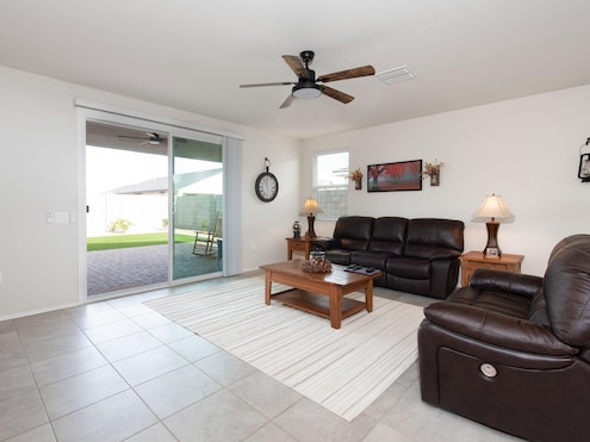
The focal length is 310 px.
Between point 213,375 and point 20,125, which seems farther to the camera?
point 20,125

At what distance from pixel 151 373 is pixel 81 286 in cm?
205

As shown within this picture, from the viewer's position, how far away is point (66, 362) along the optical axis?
225 centimetres

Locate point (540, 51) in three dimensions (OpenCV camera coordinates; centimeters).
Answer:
(217, -152, 286)

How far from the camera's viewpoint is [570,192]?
12.6 ft

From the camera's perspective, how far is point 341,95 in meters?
2.92

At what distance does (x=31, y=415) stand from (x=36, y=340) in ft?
3.86

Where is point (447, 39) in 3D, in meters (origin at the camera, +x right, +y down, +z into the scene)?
(1.26, -1.51, 2.62)

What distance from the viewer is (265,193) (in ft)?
18.8

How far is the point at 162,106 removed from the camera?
13.7 ft

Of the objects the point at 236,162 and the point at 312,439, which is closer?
the point at 312,439

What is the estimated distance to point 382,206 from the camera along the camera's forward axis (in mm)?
5365

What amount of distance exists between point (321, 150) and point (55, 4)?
4684 mm

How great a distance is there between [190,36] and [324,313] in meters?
2.80

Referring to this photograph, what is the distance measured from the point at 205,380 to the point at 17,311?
8.21 ft

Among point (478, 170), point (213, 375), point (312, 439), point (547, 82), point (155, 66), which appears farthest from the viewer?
point (478, 170)

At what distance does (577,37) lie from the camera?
2.63 meters

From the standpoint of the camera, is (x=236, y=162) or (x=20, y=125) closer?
(x=20, y=125)

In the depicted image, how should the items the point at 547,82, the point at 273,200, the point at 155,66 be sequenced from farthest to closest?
the point at 273,200 > the point at 547,82 > the point at 155,66

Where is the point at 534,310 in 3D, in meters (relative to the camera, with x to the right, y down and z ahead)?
(1.45, 0.54, 2.00)

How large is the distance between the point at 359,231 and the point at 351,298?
5.24ft

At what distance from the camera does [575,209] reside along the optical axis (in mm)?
3824

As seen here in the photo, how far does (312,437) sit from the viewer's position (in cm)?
165
